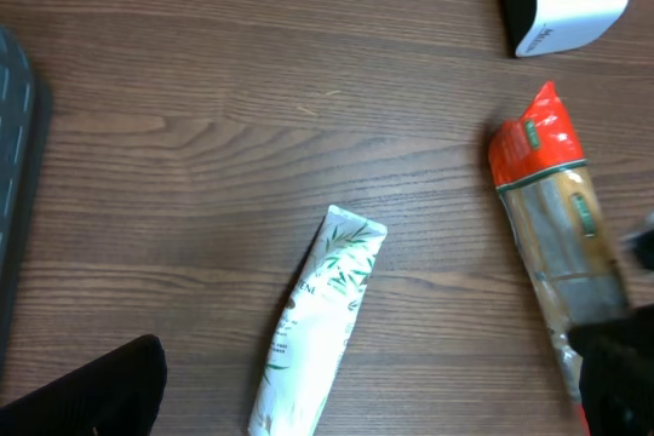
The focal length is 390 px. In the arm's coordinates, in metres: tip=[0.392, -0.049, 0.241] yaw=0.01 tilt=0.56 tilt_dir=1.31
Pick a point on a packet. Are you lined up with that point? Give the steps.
Packet: at (315, 326)
Where the gripper would land: (321, 285)
Gap right in the image ≈ -0.004 m
Gap up in the image ≈ -0.030 m
Image right, in the arm's axes = (cos(yaw), sin(yaw)) = (cos(0.01), sin(0.01)) = (1.000, 0.010)
Image up, in the arm's axes = (-sin(yaw), cos(yaw)) = (-0.010, 1.000)
Move = gap right × image right + gap up × image up = -0.004 × (1.000, 0.010) + (-0.030) × (-0.010, 1.000) = (-0.004, -0.030) m
Goal = tip + move = (0.392, -0.049) + (-0.004, -0.030) = (0.388, -0.079) m
Length of the move = √((-0.004)² + (-0.030)²) = 0.030 m
Lined up (within 0.02 m)? 0.030 ≥ 0.02, so no
